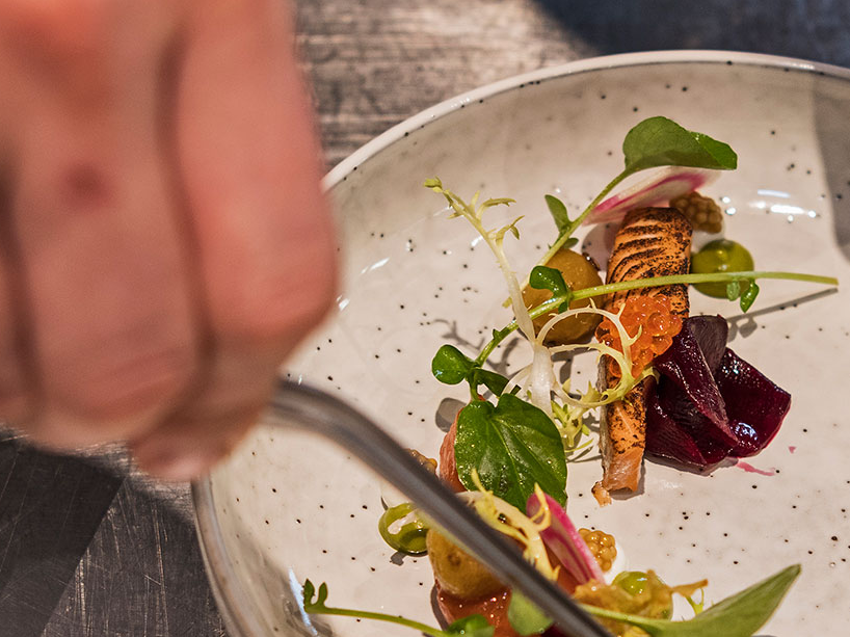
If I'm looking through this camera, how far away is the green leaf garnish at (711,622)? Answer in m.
Approximately 0.309 metres
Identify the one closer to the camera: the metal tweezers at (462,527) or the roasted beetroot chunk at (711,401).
The metal tweezers
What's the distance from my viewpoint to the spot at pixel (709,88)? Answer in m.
Approximately 0.423 metres
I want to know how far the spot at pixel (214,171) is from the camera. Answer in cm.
Approximately 21.3 centimetres
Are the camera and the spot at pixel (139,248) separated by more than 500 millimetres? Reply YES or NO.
NO
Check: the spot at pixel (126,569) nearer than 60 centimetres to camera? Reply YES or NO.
YES
